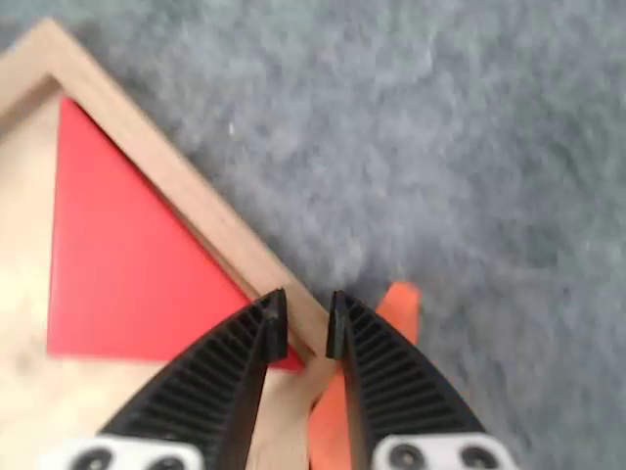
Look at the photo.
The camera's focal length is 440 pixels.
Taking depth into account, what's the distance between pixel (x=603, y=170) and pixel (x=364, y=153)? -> 77 millimeters
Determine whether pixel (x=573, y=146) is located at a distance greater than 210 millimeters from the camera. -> No
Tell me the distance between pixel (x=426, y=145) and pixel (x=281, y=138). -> 44 millimeters
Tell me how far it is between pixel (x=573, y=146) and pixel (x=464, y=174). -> 36 millimeters
